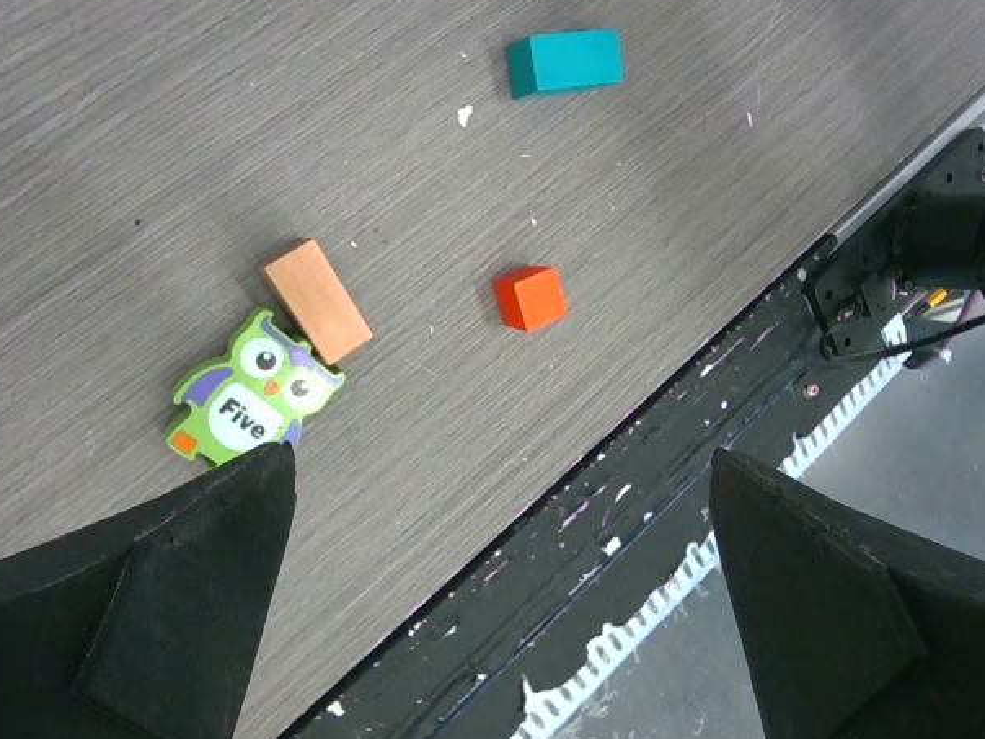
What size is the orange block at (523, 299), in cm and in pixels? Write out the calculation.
Real size ≈ 3.5 cm
Opposite edges: (497, 309), (562, 287)
Apparent size = √((562 − 497)² + (309 − 287)²) = 69 px
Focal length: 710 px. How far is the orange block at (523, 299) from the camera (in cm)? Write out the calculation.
Distance from the camera = focal length × real size ÷ apparent size = 710 × 3.5 ÷ 69 = 36.0 cm
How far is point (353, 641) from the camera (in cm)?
36.1
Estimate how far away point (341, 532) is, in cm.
34.8
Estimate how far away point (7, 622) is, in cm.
6.4
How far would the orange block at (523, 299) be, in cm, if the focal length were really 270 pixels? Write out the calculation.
Distance from the camera = focal length × real size ÷ apparent size = 270 × 3.5 ÷ 69 = 13.7 cm
